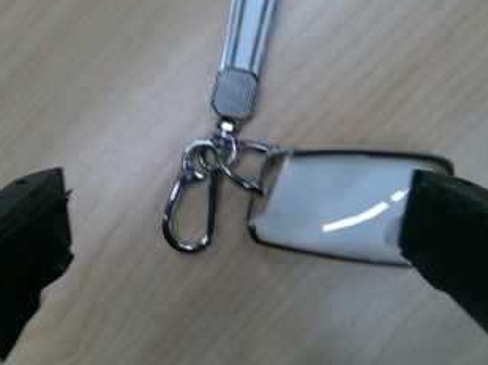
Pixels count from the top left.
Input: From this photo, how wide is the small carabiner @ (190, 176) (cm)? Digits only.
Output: 1.9
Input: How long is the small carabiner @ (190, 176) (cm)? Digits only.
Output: 4.5
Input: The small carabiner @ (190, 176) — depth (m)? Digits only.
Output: 0.136
